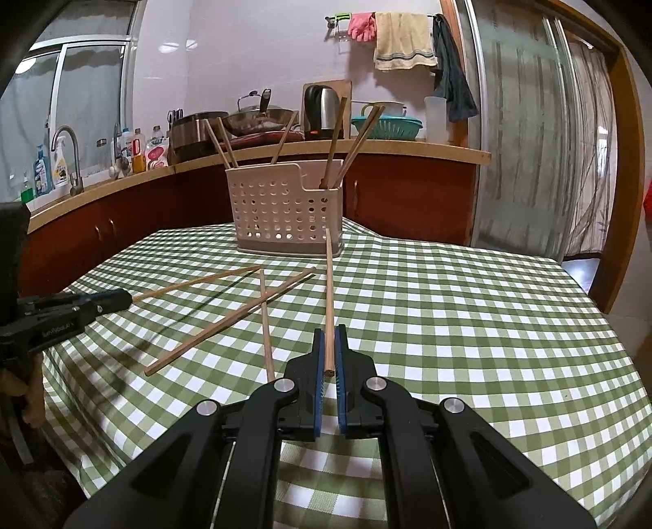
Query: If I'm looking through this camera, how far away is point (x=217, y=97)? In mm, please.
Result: 1173 mm
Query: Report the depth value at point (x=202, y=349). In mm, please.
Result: 212 mm
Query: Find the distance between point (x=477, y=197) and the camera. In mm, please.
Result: 1216 mm
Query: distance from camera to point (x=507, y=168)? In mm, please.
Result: 1109 mm
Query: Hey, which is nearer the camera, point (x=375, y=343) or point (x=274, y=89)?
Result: Point (x=375, y=343)
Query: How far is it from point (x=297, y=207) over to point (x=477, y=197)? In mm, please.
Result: 1304 mm
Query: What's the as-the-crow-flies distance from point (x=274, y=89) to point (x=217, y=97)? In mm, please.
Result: 426 mm
